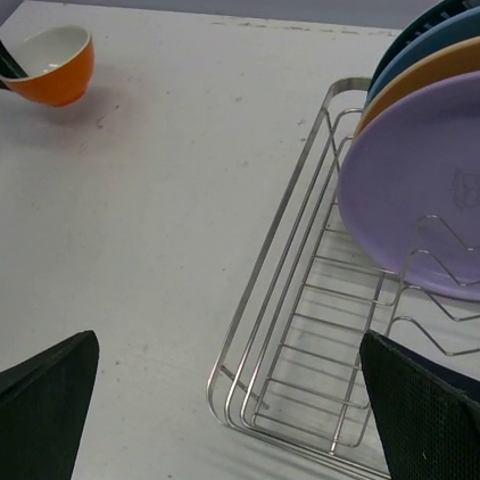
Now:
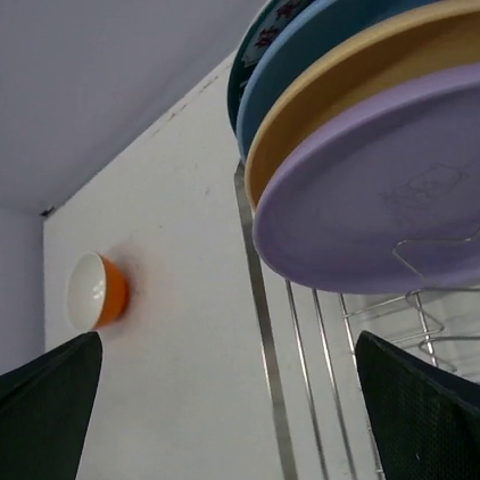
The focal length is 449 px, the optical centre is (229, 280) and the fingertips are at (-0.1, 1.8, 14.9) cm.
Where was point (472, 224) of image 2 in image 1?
out of view
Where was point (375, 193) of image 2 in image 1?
[454, 166]
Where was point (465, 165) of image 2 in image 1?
out of view
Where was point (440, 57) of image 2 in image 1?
out of view
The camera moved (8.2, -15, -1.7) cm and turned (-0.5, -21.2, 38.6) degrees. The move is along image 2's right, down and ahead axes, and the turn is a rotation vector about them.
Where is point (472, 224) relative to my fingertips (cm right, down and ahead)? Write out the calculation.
In image 1: out of view, so can't triangulate
Depth ≈ 27.1 cm
Right of the camera = (x - centre x) * depth / focal length = (472 - 229) * 27.1 / 449 = 14.7 cm
Down from the camera = (y - centre y) * depth / focal length = (224 - 280) * 27.1 / 449 = -3.4 cm
From the fingertips = (right, down, depth) - fingertips = (14.7, -3.4, 27.1) - (-0.1, 1.8, 14.9) = (14.8, -5.2, 12.2) cm
Would closing now pinch that exact spot? no
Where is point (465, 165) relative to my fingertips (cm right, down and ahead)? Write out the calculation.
In image 1: out of view, so can't triangulate
Depth ≈ 22.9 cm
Right of the camera ≈ 12.2 cm
Down from the camera ≈ -5.9 cm
From the fingertips = (right, down, depth) - fingertips = (12.2, -5.9, 22.9) - (-0.1, 1.8, 14.9) = (12.3, -7.7, 8.0) cm
Would closing now pinch that exact spot? no
